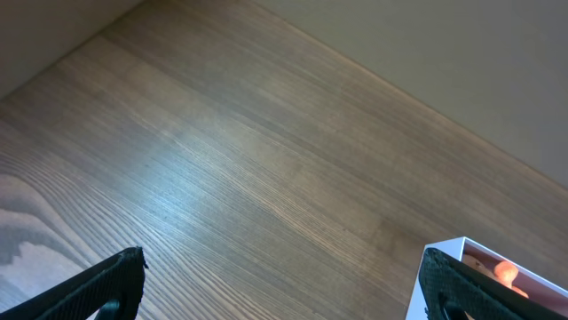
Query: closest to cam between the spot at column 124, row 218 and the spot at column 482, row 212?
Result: The spot at column 124, row 218 is closest.
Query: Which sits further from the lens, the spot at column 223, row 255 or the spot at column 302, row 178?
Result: The more distant is the spot at column 302, row 178.
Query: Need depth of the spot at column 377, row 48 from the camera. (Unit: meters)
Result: Close to 0.573 m.
